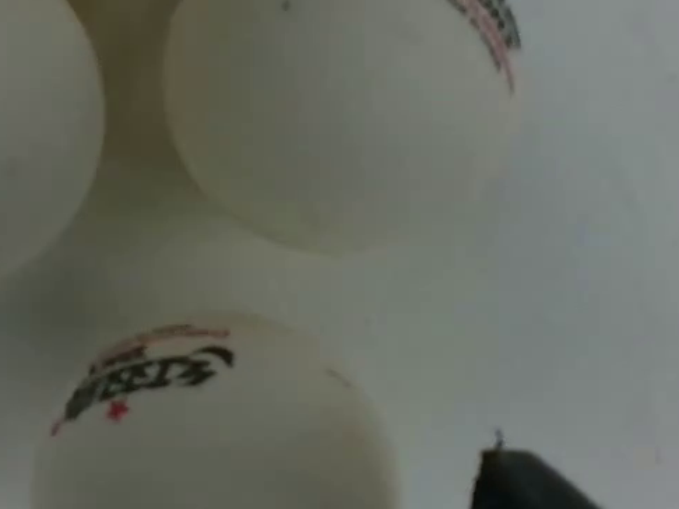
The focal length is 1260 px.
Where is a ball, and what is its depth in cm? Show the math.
Location: (214, 490)
Edges: (32, 501), (397, 501)
Size in pixels = 397 - 32 = 365 px
Physical size ~ 3.7 cm
Distance = focal length * physical size / size in pixels = 1260 * 3.7 / 365 = 12.8 cm
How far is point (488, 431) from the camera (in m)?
0.162
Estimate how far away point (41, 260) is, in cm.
15.8
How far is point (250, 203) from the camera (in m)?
0.135
